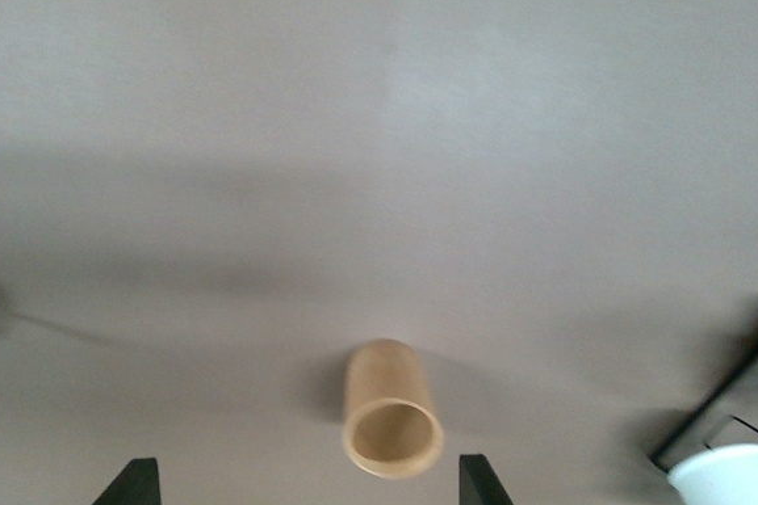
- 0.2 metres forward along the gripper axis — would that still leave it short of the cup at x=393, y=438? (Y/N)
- Y
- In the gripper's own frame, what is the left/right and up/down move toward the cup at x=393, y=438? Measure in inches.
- 2.4 inches right, then 5.3 inches down
